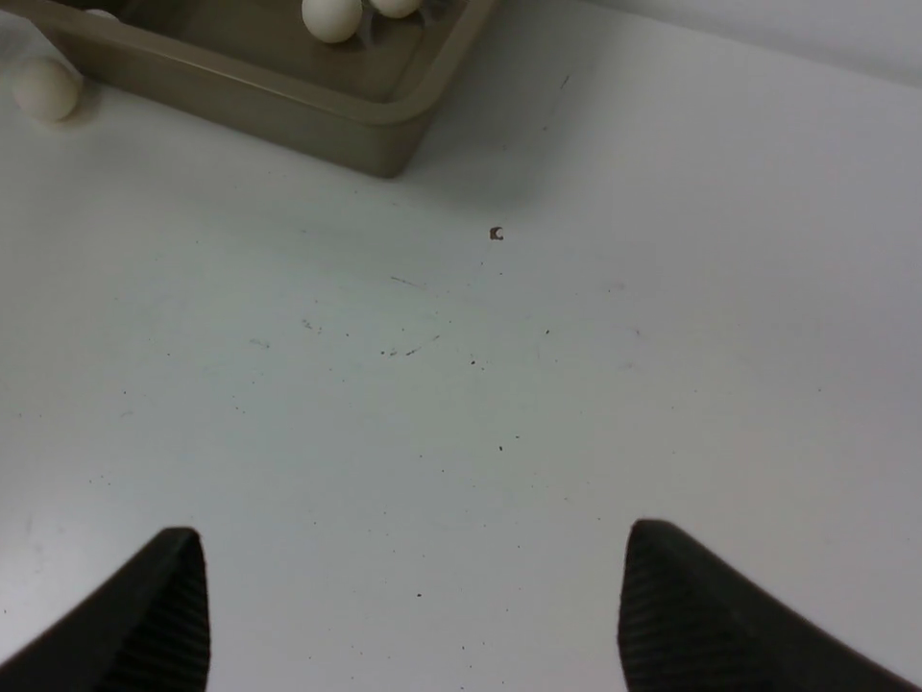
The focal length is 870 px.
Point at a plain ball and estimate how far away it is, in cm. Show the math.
Position in the image: (45, 85)
Edge pixels: (24, 111), (67, 68)
Size in the image = √((67 − 24)² + (111 − 68)²) = 61 px
Physical size ≈ 4.0 cm
Depth = focal length × physical size ÷ size in the image = 870 × 4.0 ÷ 61 = 57.0 cm
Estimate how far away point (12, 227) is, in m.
0.55
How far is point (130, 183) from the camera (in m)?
0.56
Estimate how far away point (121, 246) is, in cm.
53.5
